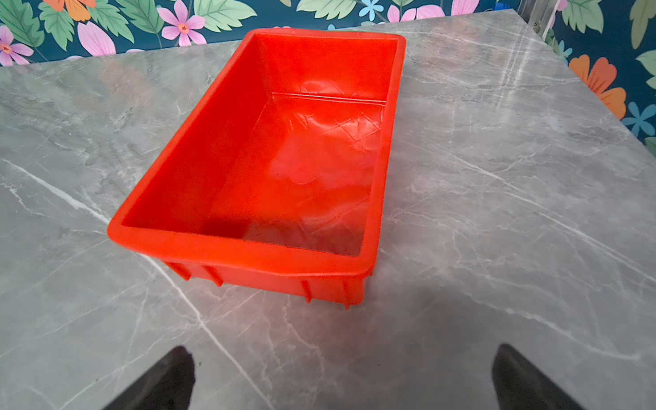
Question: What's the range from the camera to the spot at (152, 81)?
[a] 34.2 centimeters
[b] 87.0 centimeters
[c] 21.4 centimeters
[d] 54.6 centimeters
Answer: a

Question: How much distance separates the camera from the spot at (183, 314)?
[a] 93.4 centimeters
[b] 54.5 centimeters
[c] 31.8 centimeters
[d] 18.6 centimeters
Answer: d

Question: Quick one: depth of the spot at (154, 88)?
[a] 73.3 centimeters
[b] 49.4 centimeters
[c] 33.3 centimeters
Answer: c

